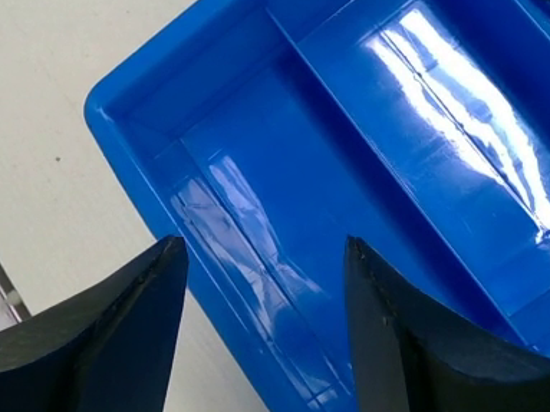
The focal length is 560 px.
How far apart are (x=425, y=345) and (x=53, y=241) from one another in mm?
294

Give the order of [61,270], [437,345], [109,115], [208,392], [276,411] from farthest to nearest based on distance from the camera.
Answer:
[61,270] > [208,392] > [109,115] > [276,411] > [437,345]

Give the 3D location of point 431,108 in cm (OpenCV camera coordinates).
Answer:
(8.0, -5.0, 28.3)

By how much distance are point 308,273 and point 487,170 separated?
10.4cm

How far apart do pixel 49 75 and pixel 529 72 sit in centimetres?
26.8

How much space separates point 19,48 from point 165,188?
173mm

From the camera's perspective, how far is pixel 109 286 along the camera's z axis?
0.357 ft

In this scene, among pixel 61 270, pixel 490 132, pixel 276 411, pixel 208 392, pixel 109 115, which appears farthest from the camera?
pixel 61 270

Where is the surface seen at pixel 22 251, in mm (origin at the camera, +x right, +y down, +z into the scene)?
(-150, 27, 336)

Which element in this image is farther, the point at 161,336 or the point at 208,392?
the point at 208,392

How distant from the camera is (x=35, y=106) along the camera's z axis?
34.0cm

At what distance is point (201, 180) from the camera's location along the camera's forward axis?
0.306 m

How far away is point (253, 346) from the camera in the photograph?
0.216m

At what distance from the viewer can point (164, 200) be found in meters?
0.231

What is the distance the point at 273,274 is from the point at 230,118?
8.8cm

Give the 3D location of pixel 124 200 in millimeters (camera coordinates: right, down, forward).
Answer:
(-86, -3, 323)

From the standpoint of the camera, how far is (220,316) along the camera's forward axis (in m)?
0.219

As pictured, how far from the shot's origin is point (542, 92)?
257 millimetres

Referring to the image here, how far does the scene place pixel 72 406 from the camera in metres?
0.074

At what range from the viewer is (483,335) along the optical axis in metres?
0.086

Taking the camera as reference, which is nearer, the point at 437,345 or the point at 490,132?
the point at 437,345

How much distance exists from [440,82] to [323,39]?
2.57 inches

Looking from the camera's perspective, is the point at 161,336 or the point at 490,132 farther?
the point at 490,132
